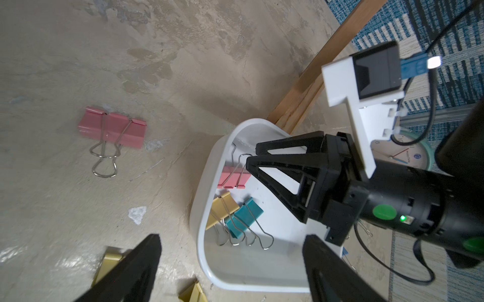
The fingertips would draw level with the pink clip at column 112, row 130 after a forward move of 8.4 centimetres.
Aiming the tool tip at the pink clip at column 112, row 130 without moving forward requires 11.2 centimetres left and 3.0 centimetres up.
